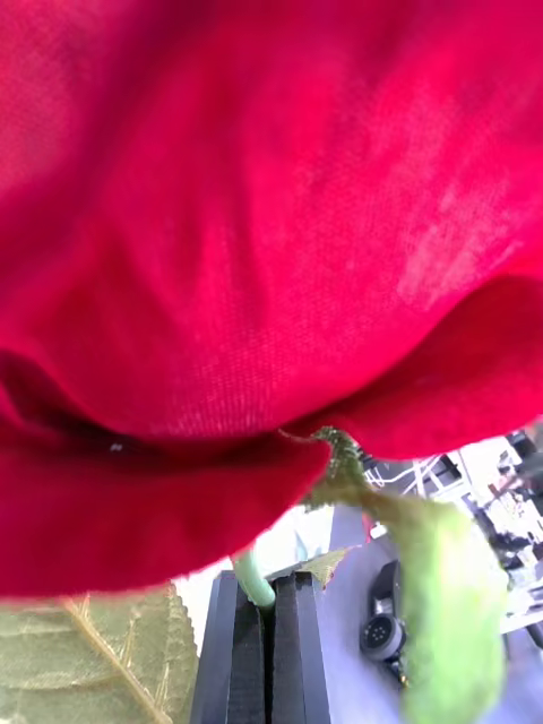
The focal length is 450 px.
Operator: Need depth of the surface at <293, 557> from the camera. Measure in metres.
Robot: That's 0.641 m.
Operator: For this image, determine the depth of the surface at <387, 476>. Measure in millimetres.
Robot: About 3334 mm from the camera.
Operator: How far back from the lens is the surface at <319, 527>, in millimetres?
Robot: Looks like 751 mm.
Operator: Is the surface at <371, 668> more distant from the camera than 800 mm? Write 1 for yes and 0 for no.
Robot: 1
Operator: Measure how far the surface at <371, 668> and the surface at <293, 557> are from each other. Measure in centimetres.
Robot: Best guess: 172.4 cm.
